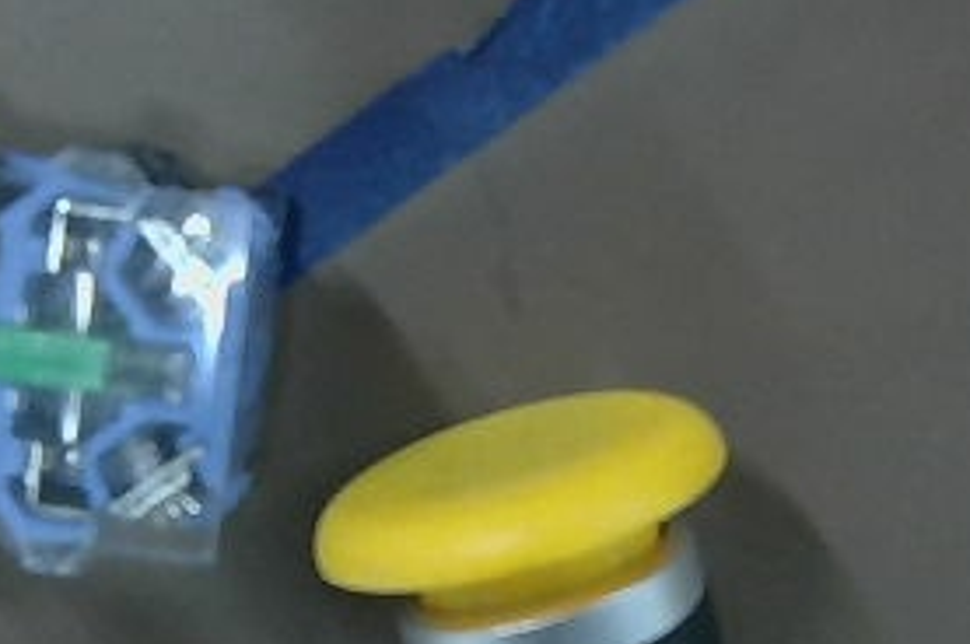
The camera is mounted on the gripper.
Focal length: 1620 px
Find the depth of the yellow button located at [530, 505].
14 cm.
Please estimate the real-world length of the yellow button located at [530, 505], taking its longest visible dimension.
4 cm.
